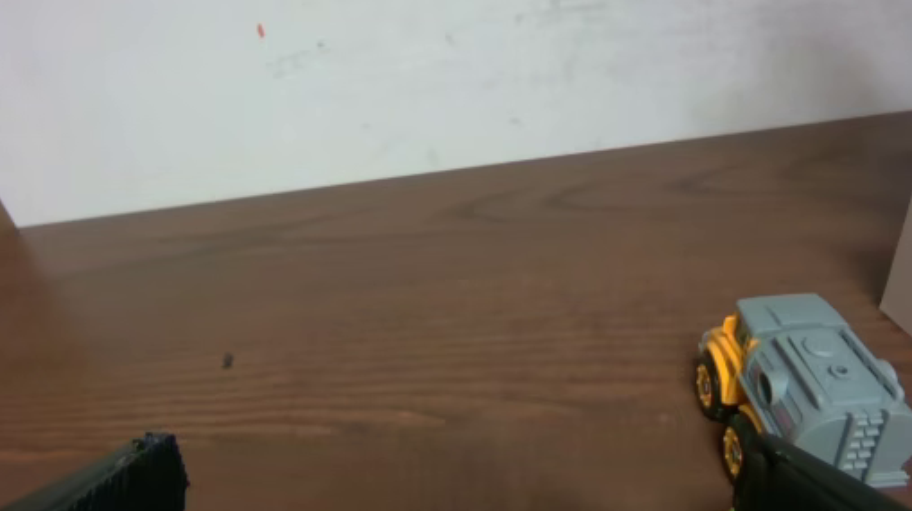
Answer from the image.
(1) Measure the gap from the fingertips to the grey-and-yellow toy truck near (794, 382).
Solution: roughly 7.4in
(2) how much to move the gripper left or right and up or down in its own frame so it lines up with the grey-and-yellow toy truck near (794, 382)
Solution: right 5.3in, down 2.8in
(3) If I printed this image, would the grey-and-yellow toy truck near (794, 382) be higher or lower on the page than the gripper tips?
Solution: higher
